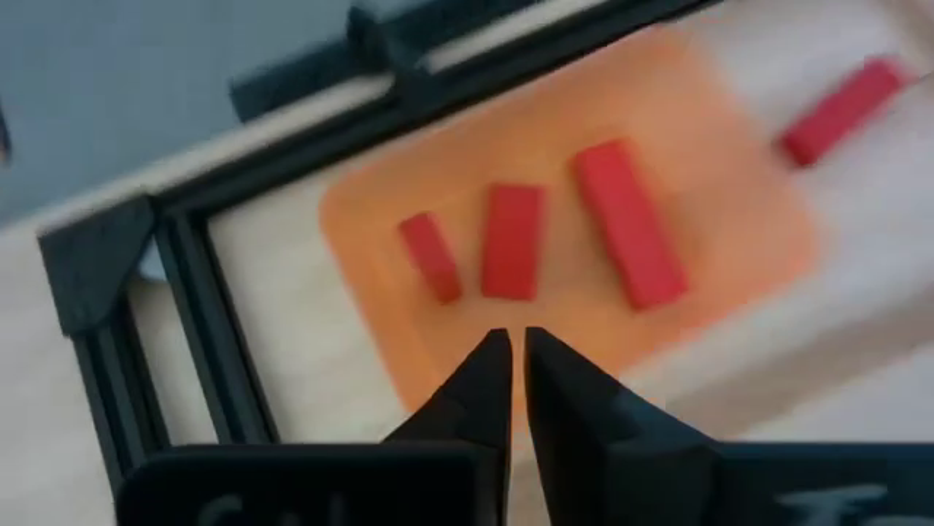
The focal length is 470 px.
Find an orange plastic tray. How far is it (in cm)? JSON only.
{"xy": [639, 94], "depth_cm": 25.9}
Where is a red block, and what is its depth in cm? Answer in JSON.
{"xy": [644, 256], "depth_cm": 24.5}
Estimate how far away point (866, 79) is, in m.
0.26
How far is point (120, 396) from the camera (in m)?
0.24
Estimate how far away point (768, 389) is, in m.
0.24
